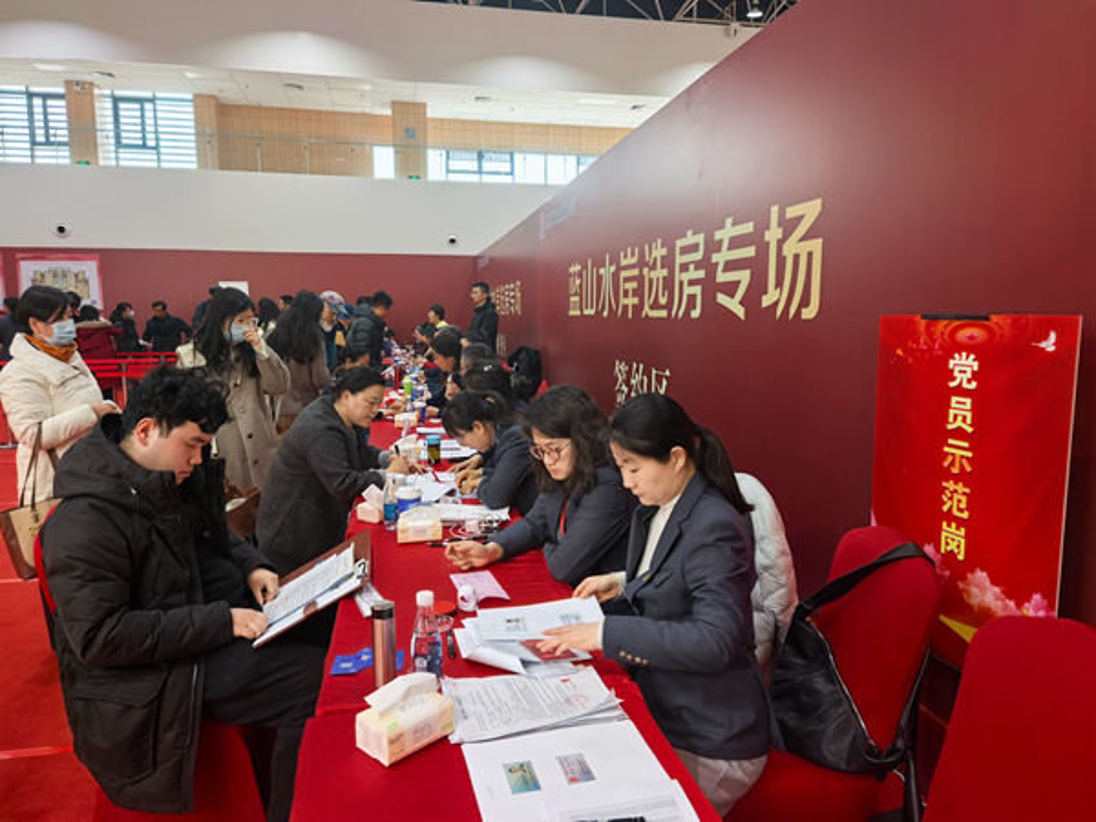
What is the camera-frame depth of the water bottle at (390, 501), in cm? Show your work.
Edges: (392, 475), (387, 528)
Physical size across the line of sight ≈ 18.5 cm
Size in the image = √((392 - 387)² + (528 - 475)²) = 53 px
Focal length ≈ 760 px
Distance = focal length × physical size / size in the image = 760 × 18.5 / 53 = 265.3 cm
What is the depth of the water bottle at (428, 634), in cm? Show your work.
Edges: (427, 589), (427, 673)
Physical size across the line of sight ≈ 16.3 cm
Size in the image = 673 - 589 = 84 px
Distance = focal length × physical size / size in the image = 760 × 16.3 / 84 = 147.5 cm
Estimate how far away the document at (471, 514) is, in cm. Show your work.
Edges: (438, 514), (509, 514)
Physical size across the line of sight ≈ 26.0 cm
Size in the image = 509 - 438 = 71 px
Distance = focal length × physical size / size in the image = 760 × 26.0 / 71 = 278.3 cm
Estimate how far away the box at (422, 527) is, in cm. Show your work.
Edges: (396, 524), (442, 524)
Physical size across the line of sight ≈ 15.2 cm
Size in the image = 442 - 396 = 46 px
Distance = focal length × physical size / size in the image = 760 × 15.2 / 46 = 251.1 cm
